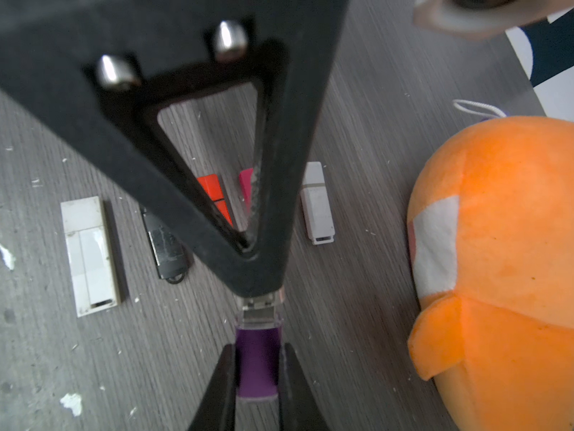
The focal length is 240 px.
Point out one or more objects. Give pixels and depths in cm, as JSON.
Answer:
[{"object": "purple usb drive", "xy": [258, 361], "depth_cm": 8.7}]

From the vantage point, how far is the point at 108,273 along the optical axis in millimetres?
115

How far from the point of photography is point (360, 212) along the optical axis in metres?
0.19

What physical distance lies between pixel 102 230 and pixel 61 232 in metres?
0.02

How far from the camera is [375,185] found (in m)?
0.20

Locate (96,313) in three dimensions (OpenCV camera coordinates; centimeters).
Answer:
(-10.0, 4.8, 11.5)

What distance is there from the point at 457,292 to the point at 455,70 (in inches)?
9.70

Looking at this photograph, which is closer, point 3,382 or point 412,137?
point 3,382

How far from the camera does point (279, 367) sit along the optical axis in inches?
3.47

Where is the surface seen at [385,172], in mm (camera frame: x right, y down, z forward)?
(80, -33, 212)

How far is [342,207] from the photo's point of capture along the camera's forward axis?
0.19 metres

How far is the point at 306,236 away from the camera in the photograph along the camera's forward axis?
0.560 ft

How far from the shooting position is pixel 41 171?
119mm

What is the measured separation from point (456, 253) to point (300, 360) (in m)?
0.10

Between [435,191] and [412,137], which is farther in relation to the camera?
[412,137]

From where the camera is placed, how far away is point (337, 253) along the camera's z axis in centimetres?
17.7

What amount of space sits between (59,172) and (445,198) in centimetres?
21.4

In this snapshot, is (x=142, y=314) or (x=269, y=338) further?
(x=142, y=314)
